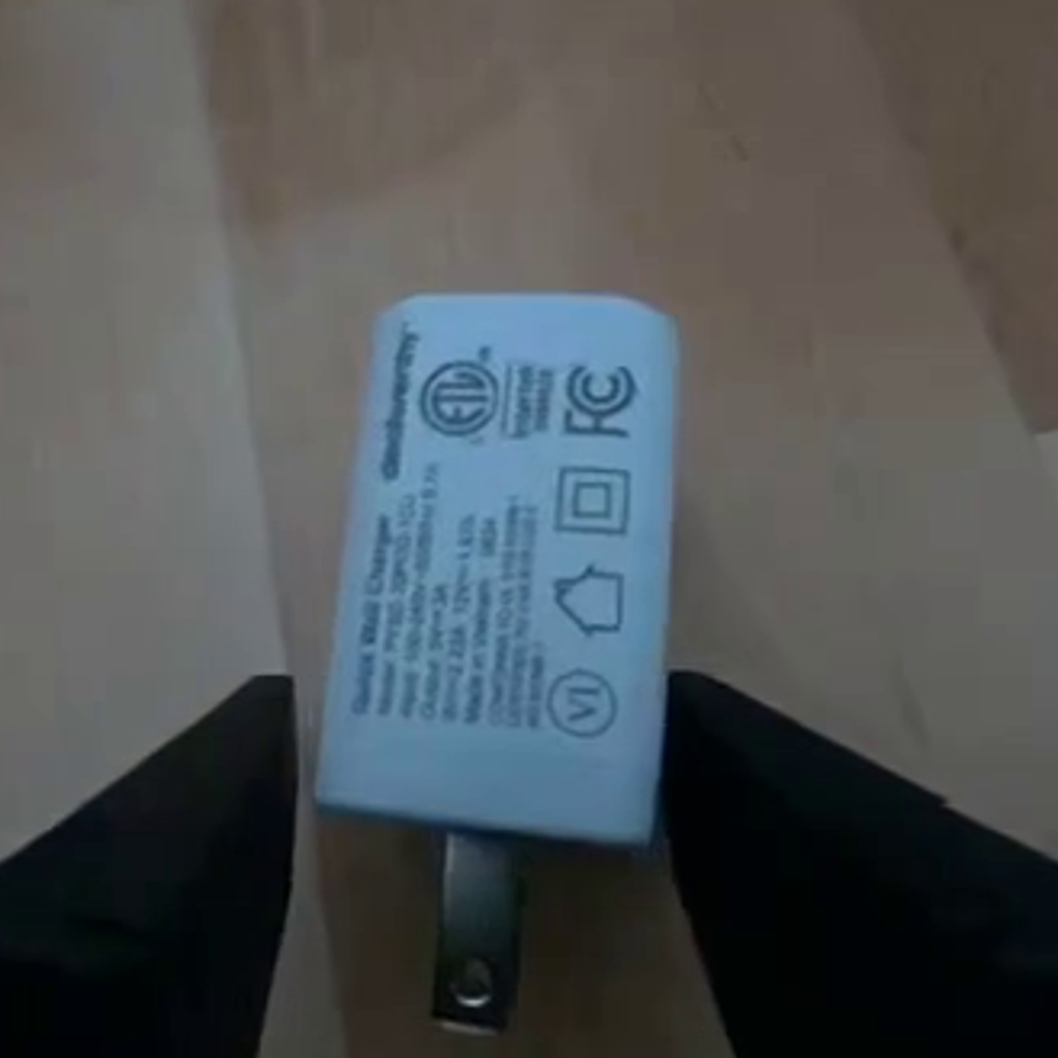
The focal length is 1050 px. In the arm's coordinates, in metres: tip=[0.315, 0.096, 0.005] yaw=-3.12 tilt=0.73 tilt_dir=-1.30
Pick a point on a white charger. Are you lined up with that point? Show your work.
White charger: pixel (500, 567)
Spot straight below the gripper: (475, 716)
Error right in the picture: about 0.006 m
Error up in the picture: about 0.006 m
Picture right, in the arm's axes = (cos(yaw), sin(yaw)) = (cos(-3.12), sin(-3.12)) = (-1.000, -0.022)
Picture up, in the arm's axes = (-sin(yaw), cos(yaw)) = (0.022, -1.000)
Move = error right * picture right + error up * picture up = 0.006 * (-1.000, -0.022) + 0.006 * (0.022, -1.000) = (-0.006, -0.006) m
Goal = tip + move = (0.315, 0.096) + (-0.006, -0.006) = (0.309, 0.090) m
Distance to move = sqrt((-0.006)^2 + (-0.006)^2) = 0.008 m
Lined up (within 0.02 m)? 0.008 < 0.02, so yes
